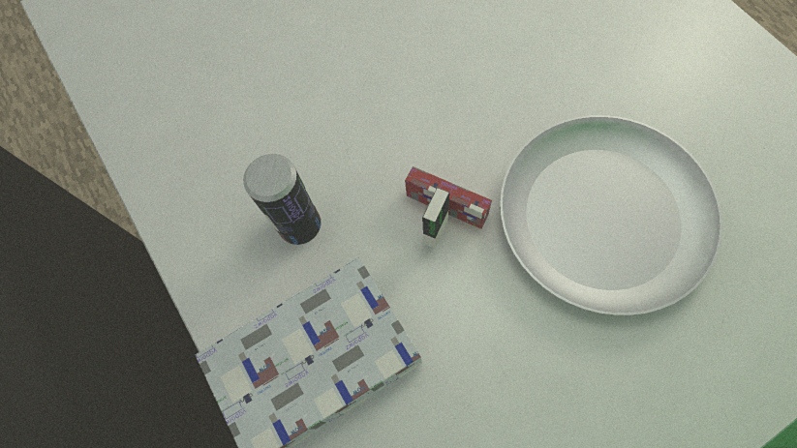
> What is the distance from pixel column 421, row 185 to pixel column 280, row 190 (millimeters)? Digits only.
168
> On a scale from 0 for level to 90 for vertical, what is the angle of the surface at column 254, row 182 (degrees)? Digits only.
0
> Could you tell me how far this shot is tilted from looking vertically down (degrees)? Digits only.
22
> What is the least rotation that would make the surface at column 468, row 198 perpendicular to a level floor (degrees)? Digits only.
90
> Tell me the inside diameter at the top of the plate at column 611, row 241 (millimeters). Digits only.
243
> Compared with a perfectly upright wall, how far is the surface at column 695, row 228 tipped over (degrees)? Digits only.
64
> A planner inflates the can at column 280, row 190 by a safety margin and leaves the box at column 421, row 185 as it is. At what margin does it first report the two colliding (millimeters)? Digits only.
108
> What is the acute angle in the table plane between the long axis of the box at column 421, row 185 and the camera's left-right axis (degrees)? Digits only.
27
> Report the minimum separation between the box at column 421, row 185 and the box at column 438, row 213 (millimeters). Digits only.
8
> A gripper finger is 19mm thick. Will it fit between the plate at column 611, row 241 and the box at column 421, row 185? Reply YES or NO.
NO
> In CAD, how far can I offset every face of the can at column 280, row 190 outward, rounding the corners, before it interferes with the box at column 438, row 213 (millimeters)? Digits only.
126
